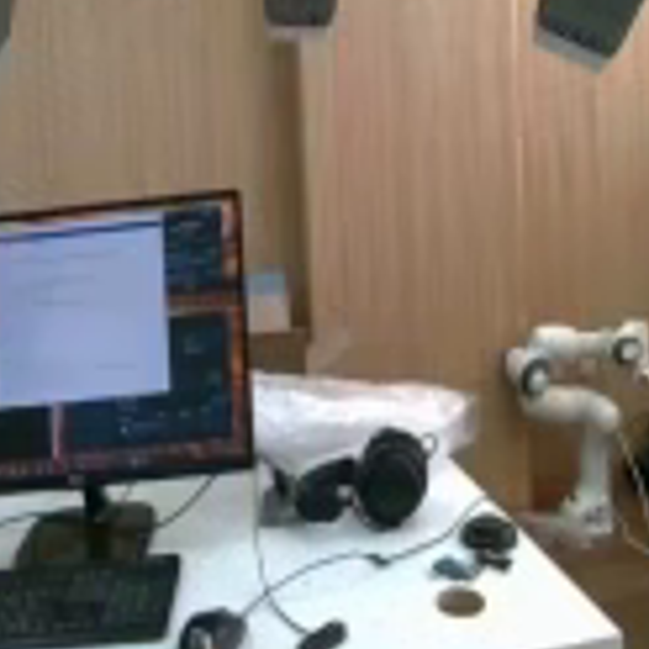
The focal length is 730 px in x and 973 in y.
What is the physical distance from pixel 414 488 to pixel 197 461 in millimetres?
323

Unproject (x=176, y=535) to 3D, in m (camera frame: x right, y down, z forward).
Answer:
(-0.230, 0.244, 1.136)

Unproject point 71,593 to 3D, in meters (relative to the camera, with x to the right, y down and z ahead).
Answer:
(-0.338, 0.269, 0.972)

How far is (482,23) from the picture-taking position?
2715 millimetres

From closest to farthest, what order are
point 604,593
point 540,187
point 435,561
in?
1. point 435,561
2. point 604,593
3. point 540,187

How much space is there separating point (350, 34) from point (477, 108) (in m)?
0.538

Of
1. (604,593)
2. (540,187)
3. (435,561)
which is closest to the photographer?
(435,561)

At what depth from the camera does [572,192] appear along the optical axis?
289.9cm

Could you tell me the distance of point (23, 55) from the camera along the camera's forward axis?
2.520 metres

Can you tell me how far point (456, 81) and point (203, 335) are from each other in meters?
1.881

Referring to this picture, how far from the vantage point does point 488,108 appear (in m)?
2.751

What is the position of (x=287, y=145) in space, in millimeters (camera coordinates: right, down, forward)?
(-143, -522, 2751)

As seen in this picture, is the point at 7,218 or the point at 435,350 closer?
the point at 7,218

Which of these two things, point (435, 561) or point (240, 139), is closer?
point (435, 561)

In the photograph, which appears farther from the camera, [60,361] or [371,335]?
[371,335]

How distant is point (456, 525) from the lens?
3.675ft

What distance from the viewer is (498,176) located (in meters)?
2.790

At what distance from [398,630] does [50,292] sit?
62.2 cm

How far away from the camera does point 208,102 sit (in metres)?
2.676

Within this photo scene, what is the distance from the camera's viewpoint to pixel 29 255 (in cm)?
108.5

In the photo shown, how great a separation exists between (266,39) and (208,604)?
2.042m

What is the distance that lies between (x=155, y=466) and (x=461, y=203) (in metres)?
1.901

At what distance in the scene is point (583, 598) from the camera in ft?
3.059
